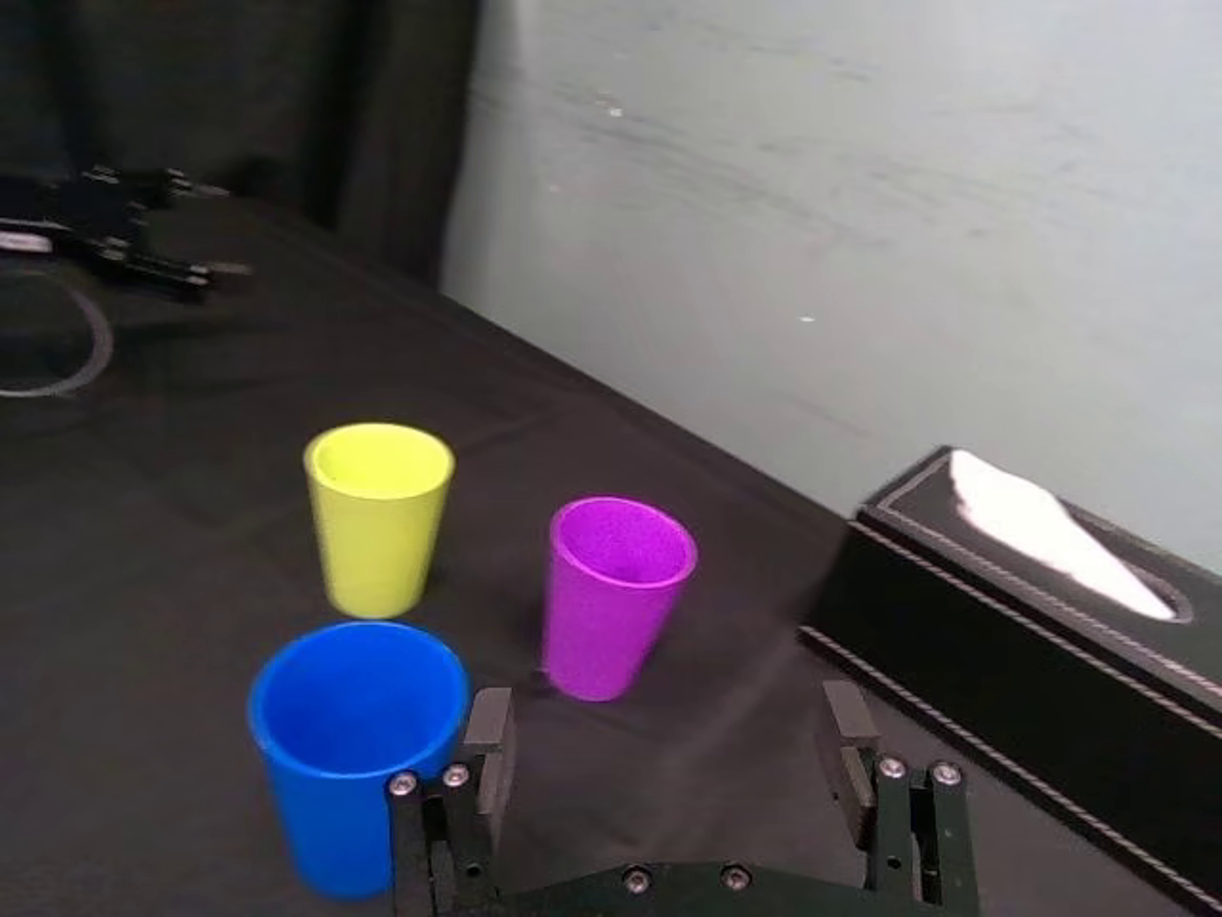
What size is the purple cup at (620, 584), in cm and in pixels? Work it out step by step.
Actual span ≈ 9.6 cm
Edges: (612, 699), (627, 499)
Span in pixels = √((627 − 612)² + (699 − 499)²) = 201 px
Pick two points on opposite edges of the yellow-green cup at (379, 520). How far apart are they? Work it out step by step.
Actual span ≈ 5.7 cm
Edges: (314, 520), (440, 520)
Span in pixels = 440 − 314 = 126 px
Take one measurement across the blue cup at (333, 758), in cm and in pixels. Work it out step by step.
Actual span ≈ 8.2 cm
Edges: (291, 851), (396, 622)
Span in pixels = √((396 − 291)² + (851 − 622)²) = 252 px
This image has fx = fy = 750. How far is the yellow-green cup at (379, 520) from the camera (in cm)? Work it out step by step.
Distance = focal length × actual span ÷ span in pixels = 750 × 5.7 ÷ 126 = 33.9 cm
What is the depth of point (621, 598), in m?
0.313
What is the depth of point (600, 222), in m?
0.951
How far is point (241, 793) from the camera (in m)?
0.287
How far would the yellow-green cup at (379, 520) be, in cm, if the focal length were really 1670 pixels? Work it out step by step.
Distance = focal length × actual span ÷ span in pixels = 1670 × 5.7 ÷ 126 = 75.5 cm
